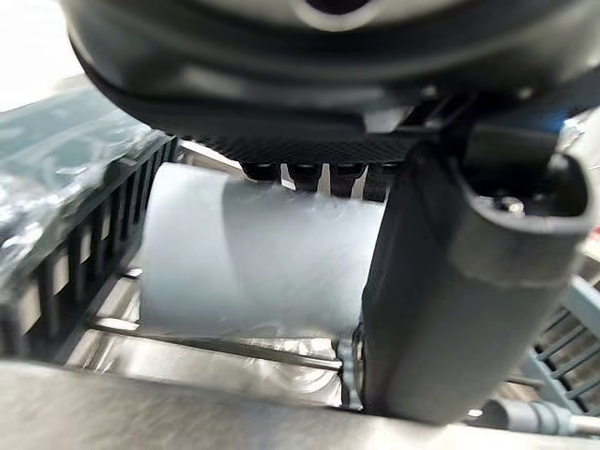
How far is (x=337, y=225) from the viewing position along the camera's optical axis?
10.3cm

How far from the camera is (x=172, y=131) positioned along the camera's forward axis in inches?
2.40

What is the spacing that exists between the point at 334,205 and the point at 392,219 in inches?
1.79

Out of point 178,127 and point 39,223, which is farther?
point 39,223

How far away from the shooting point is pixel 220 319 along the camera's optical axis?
91 millimetres

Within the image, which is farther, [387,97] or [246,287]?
[246,287]

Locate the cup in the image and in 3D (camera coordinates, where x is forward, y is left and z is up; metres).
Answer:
(253, 253), at (0.091, 0.020, -0.005)

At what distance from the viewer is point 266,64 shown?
0.152ft

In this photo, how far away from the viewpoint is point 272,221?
9.7cm

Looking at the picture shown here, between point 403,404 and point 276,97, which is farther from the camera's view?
point 403,404

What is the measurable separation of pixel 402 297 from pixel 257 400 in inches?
1.54

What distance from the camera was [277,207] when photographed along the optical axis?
10.1cm

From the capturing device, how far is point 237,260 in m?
0.090

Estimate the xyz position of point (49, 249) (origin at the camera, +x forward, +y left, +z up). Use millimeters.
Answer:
(91, 87, -4)

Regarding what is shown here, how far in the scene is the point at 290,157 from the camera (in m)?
0.077

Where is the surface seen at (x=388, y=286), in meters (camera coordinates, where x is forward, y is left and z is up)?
(0.066, -0.018, -0.012)

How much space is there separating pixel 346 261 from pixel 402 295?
0.127ft

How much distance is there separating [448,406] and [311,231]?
63 millimetres
